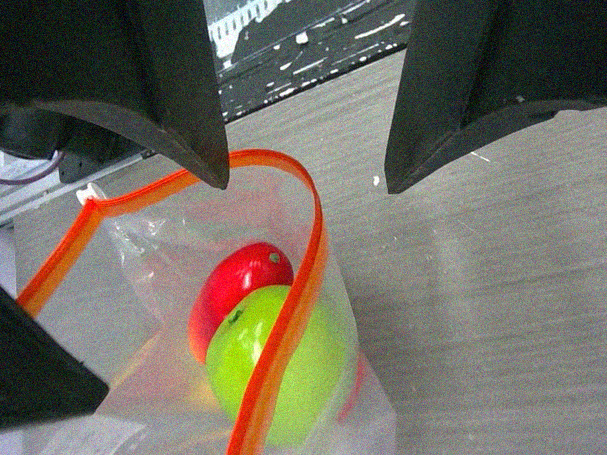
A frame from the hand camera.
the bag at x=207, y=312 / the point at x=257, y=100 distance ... 25.8 centimetres
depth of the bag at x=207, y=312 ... 24.5 centimetres
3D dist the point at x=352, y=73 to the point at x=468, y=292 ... 23.2 centimetres
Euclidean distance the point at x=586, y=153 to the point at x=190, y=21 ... 30.5 centimetres
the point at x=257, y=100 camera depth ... 41.2 centimetres
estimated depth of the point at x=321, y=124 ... 37.6 centimetres
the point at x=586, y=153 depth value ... 27.9 centimetres
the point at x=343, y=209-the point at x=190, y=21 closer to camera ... the point at x=190, y=21
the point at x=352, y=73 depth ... 36.7 centimetres
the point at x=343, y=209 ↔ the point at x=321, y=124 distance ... 9.0 centimetres
